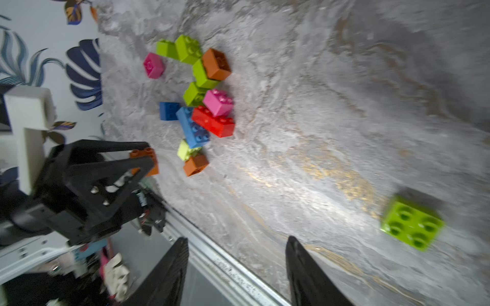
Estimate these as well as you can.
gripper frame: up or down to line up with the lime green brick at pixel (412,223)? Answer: Down
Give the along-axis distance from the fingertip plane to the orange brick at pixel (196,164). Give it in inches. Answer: 7.3 in
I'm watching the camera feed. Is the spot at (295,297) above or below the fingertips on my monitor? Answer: Below
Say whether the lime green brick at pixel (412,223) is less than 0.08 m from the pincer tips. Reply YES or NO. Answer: NO
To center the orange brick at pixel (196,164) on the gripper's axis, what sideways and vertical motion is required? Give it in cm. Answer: Left 7.1 cm, down 6.1 cm
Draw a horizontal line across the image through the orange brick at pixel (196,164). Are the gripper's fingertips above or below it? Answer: Below
